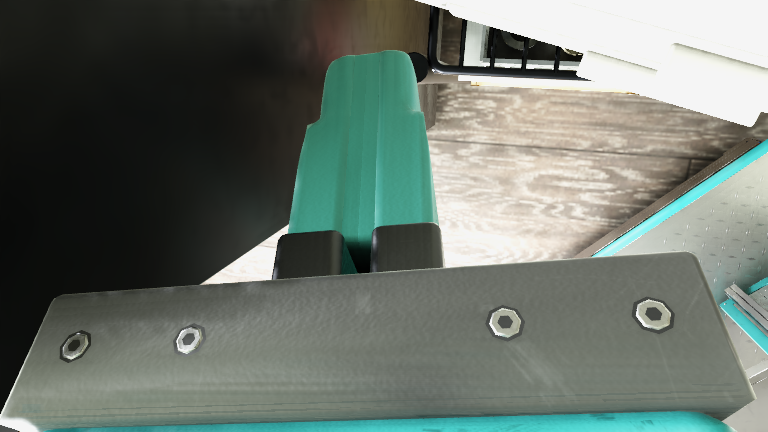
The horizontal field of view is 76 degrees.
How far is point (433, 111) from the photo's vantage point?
123.0 centimetres

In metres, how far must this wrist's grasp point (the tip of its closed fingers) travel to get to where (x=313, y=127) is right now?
0.032

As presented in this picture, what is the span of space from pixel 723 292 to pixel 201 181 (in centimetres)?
123.4

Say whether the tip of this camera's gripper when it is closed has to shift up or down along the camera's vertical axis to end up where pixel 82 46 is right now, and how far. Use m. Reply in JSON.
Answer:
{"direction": "up", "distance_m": 0.034}

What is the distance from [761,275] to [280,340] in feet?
4.383

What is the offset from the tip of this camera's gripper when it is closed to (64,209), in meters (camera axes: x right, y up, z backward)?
(-0.115, -0.025, -0.049)

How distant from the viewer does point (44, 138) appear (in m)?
0.166

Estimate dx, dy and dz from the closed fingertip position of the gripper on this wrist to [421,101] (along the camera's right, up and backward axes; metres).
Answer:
(0.078, 0.209, -0.883)

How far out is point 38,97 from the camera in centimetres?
16.3

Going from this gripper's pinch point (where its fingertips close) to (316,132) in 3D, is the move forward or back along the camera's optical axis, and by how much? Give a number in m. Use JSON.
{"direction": "back", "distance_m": 0.029}

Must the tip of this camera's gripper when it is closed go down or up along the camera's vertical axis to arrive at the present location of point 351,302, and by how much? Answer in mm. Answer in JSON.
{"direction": "down", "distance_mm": 39}

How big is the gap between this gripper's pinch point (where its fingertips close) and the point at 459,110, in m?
1.189

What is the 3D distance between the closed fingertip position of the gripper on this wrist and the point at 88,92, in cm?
12.3

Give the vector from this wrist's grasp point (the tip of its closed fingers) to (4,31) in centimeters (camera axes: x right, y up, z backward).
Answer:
(-11.5, 2.9, -2.1)

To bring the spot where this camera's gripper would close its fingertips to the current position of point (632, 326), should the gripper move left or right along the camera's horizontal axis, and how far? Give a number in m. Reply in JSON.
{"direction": "right", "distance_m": 0.031}

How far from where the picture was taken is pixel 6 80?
0.497ft

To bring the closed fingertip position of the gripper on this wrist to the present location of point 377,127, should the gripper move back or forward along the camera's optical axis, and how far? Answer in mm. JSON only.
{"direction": "back", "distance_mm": 31}

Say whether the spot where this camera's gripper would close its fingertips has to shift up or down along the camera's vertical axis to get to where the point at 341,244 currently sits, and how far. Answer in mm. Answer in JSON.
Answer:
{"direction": "down", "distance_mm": 32}

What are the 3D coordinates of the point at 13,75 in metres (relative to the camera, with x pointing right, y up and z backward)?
(-0.116, 0.044, -0.153)

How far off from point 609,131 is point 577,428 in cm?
129.4
